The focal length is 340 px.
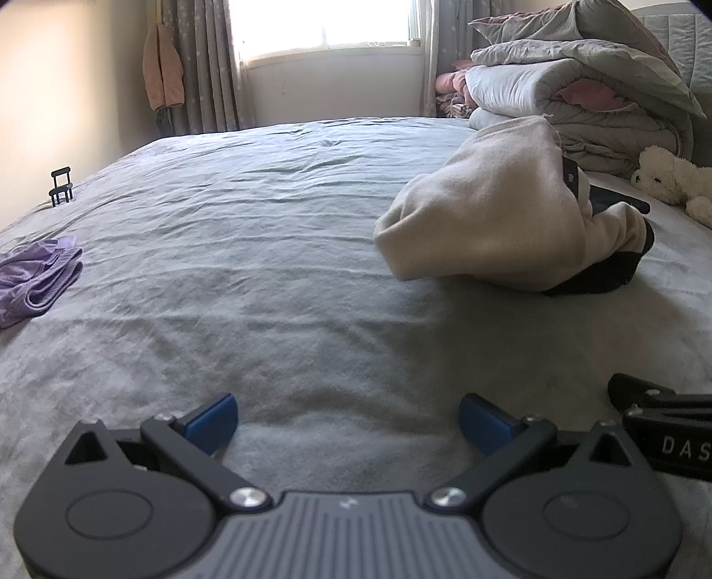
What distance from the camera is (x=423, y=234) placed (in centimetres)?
16.3

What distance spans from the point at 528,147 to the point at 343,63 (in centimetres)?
242.3

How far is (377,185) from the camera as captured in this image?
418 mm

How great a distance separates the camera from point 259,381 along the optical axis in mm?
151

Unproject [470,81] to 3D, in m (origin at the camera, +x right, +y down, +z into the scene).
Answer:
(0.379, -0.695, 0.937)

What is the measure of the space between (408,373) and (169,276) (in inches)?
7.93

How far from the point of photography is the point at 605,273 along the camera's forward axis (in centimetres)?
21.0

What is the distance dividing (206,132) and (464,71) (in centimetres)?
180.8

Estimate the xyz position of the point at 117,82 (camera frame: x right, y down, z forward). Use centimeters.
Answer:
(-163.2, -149.6, 162.2)

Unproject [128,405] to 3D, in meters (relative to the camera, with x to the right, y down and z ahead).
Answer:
(-0.113, 0.055, 0.135)

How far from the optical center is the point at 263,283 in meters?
0.22

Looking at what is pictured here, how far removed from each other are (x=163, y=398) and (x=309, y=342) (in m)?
0.08

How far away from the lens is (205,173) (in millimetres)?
587

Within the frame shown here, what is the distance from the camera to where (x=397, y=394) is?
14.5 centimetres

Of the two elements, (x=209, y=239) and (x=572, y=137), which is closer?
(x=209, y=239)

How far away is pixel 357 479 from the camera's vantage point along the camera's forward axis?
0.11 m

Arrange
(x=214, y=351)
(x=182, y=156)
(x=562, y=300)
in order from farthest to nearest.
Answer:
(x=182, y=156) → (x=562, y=300) → (x=214, y=351)

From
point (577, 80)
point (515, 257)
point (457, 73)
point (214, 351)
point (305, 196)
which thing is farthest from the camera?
point (457, 73)

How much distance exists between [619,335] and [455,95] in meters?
1.99

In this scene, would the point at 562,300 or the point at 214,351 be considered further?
the point at 562,300

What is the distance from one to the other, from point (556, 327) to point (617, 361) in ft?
0.14

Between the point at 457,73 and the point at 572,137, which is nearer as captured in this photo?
the point at 572,137

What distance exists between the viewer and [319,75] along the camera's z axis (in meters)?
2.09
